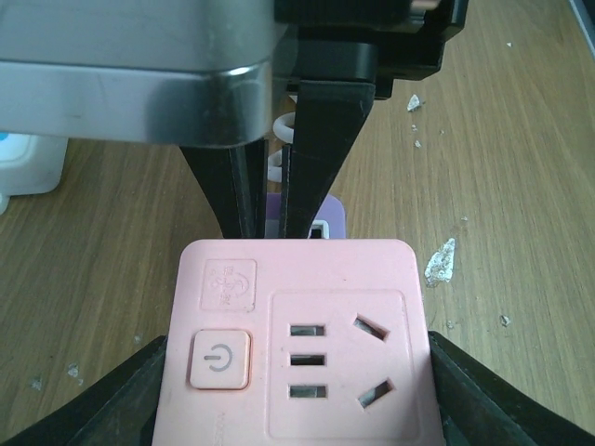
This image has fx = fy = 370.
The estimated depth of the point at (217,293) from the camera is 8.6 centimetres.
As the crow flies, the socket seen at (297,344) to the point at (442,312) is 12.2 centimetres.
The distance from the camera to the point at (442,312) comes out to 17.8 centimetres.
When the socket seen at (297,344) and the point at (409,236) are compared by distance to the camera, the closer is the socket seen at (297,344).
